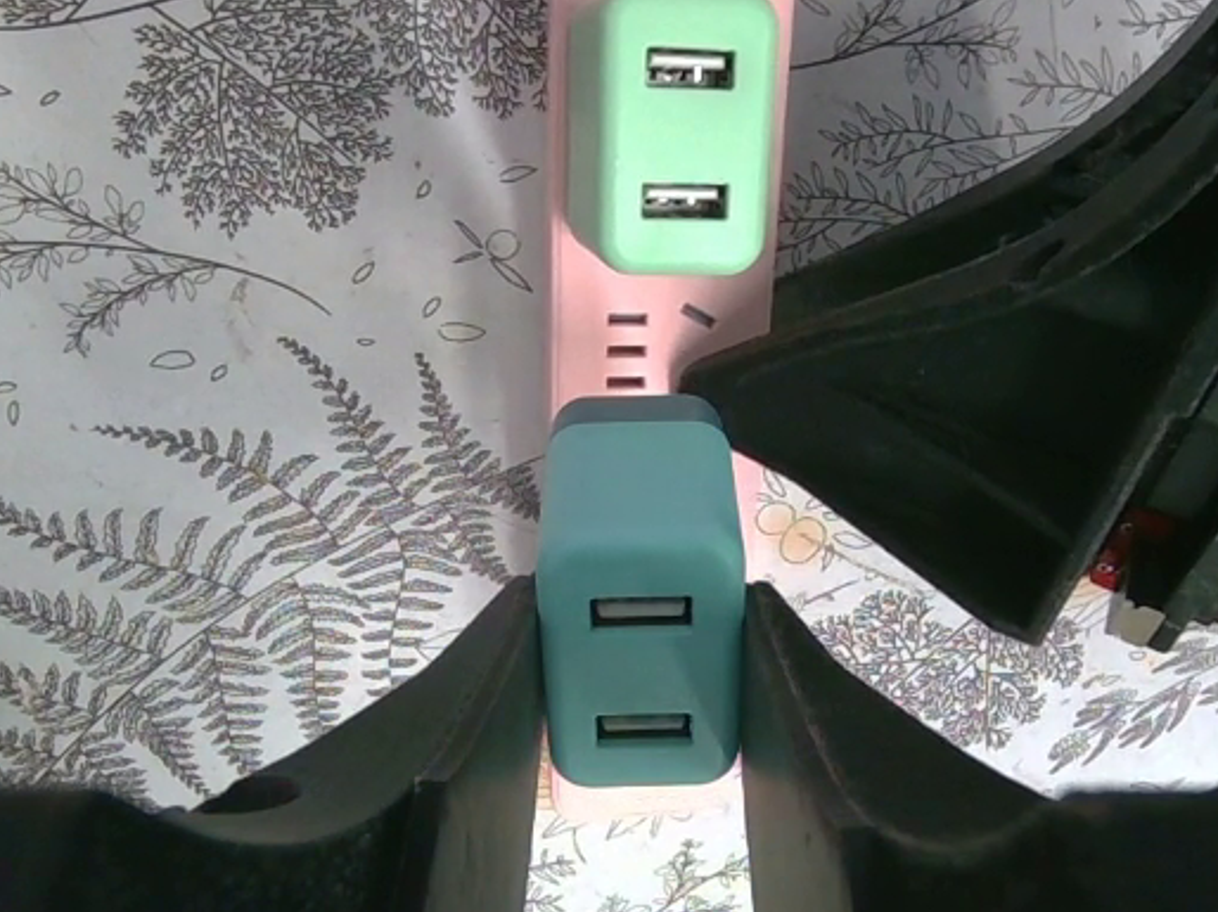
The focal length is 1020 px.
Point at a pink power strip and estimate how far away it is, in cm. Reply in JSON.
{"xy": [638, 323], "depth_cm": 19.7}
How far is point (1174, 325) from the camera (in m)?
0.140
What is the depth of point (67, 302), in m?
0.204
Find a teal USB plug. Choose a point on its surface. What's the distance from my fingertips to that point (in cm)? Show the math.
Where the fingertips would meet: at (646, 599), depth ≈ 14.9 cm
Teal USB plug: at (638, 531), depth ≈ 12.2 cm
Ahead = object depth - fingertip depth = 12.2 - 14.9 = -2.7 cm
Right of the fingertips ≈ -0.1 cm
Down from the fingertips ≈ -1.1 cm
Straight-line distance = √(ahead² + right² + down²) = √((-2.7)² + (-0.1)² + (-1.1)²) = 2.9 cm
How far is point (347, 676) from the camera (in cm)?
24.4
